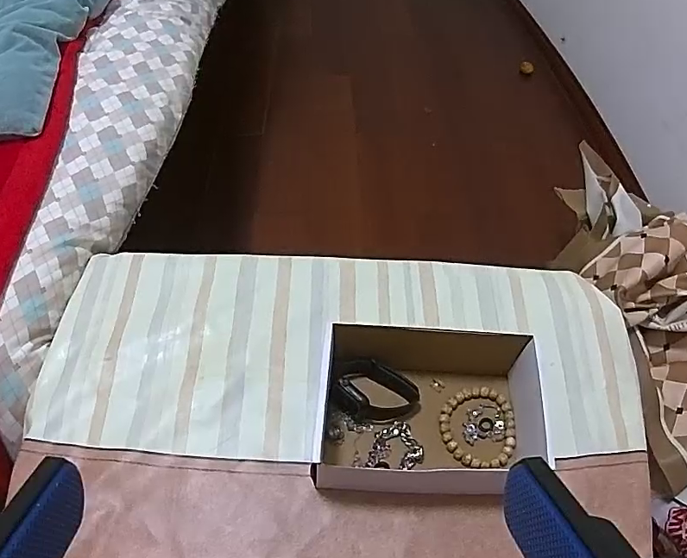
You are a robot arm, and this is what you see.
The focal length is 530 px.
From the camera, how far is the point at (x=524, y=137)?
Options: 656 mm | 1438 mm | 3151 mm | 299 mm

1438 mm

Tell me the distance from the viewpoint to the point at (x=422, y=353).
Options: 229 mm | 115 mm | 453 mm | 898 mm

453 mm

Is it the point at (x=467, y=241) or the point at (x=583, y=445) that's farther from the camera?
Options: the point at (x=583, y=445) | the point at (x=467, y=241)

the point at (x=467, y=241)

Please tell me the depth of the point at (x=391, y=381) as seen from the camera.
Options: 116 mm | 907 mm | 458 mm | 231 mm

458 mm

I'd like the distance from the camera to the point at (x=602, y=443).
Options: 743 mm | 1262 mm | 257 mm | 437 mm

437 mm

Quick one: depth of the point at (x=532, y=438)?
Options: 395 mm | 222 mm | 703 mm | 1252 mm

395 mm

What's the as-the-crow-flies distance from the point at (x=602, y=443) to the point at (x=583, y=445)? A rough figure will do.

21 mm

Calculate the distance from the point at (x=524, y=137) to the point at (x=532, y=438).
Options: 2243 mm | 676 mm | 371 mm | 1232 mm

1232 mm

